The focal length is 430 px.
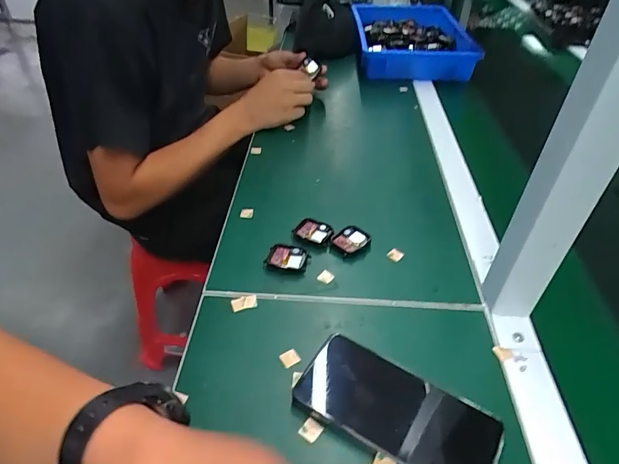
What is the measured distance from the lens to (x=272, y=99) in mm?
704

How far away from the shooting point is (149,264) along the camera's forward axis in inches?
36.88

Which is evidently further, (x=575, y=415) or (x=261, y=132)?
(x=261, y=132)

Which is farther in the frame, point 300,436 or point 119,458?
point 300,436

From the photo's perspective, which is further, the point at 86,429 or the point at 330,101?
the point at 330,101

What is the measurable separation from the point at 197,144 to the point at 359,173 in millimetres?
266

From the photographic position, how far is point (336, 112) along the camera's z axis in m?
0.776

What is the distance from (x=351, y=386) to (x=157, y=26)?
561 millimetres

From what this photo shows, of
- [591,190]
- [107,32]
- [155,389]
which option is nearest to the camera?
[155,389]

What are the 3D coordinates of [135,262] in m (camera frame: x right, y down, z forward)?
(-0.381, 0.067, 0.935)

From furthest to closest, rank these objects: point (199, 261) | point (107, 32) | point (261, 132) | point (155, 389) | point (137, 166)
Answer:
point (199, 261), point (261, 132), point (137, 166), point (107, 32), point (155, 389)

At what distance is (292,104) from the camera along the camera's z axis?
0.709 metres

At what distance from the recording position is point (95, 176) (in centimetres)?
65.5

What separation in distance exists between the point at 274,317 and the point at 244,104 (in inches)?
15.50

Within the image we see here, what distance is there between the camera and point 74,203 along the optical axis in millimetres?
2468

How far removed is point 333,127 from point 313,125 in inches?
1.39

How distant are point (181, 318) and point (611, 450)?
1128 mm

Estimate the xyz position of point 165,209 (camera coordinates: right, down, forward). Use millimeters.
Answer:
(-254, -40, 752)

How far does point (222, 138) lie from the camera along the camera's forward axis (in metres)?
0.707

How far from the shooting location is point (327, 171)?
0.640m

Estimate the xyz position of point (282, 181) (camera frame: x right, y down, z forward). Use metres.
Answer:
(-0.041, -0.077, 0.645)

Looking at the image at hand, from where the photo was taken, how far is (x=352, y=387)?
0.366 m

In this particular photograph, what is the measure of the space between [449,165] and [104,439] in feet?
1.918
